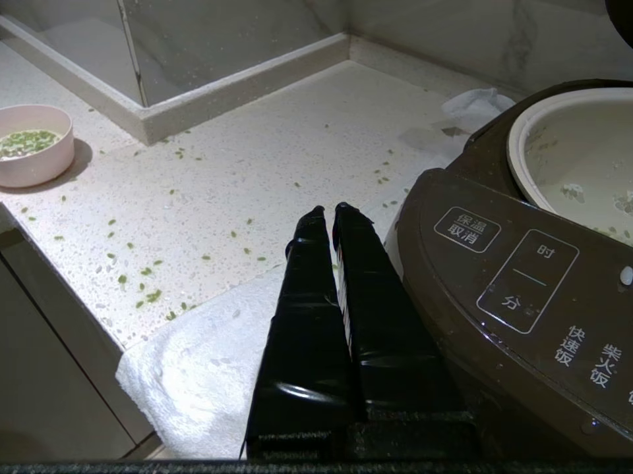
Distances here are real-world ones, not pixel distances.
Any idea how far pixel (109, 285) is from pixel (51, 114)?
Answer:
around 11 inches
What distance is there between pixel (445, 189) and pixel (350, 72)?
Answer:
around 24 inches
Estimate the distance between the camera and pixel (445, 189).
Answer:
around 7 inches
How far does the camera sit from pixel (109, 285)?
Answer:
around 15 inches
Depth to pixel (51, 114), please.
Answer:
around 20 inches
Which of the two, pixel (358, 174) or pixel (350, 72), is further from the camera?
Answer:
pixel (350, 72)
Who's closer to the camera, pixel (35, 385) or pixel (463, 241)?
Answer:
pixel (463, 241)
Pixel (463, 241) from pixel (358, 174), distance?
Answer:
around 14 inches
